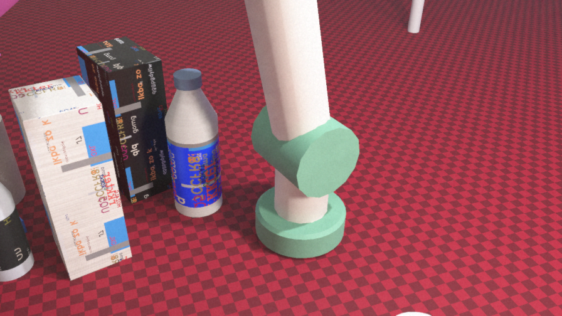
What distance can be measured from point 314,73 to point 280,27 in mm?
58

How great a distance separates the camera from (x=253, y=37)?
0.44 metres

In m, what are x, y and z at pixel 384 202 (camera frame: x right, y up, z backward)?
(0.134, -0.057, -0.637)

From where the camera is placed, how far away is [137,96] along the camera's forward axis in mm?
560

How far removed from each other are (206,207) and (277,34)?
0.863 ft

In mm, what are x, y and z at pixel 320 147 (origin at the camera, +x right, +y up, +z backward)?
(38, 10, -477)

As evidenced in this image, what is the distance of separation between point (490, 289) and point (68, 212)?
1.421 ft

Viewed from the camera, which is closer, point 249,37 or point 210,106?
point 210,106

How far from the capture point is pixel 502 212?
0.62m

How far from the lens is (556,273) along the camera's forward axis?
21.19 inches

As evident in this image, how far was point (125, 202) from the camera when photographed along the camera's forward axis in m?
0.63

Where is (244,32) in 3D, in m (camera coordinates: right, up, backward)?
(-0.085, 0.295, -1.168)

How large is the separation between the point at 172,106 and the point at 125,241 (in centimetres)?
15.5

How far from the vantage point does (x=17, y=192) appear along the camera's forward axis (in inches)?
24.30

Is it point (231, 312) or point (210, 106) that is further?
point (210, 106)

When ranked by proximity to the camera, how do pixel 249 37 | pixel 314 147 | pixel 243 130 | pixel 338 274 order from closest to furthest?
pixel 314 147
pixel 338 274
pixel 243 130
pixel 249 37

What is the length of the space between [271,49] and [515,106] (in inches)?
24.23

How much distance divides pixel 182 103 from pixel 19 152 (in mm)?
334

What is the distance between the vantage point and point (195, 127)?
53.9 centimetres

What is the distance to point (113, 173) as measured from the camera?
484 mm

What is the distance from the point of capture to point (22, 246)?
512 mm

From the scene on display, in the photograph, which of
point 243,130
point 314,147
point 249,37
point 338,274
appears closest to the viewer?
point 314,147

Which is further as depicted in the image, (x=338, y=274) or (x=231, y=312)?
(x=338, y=274)
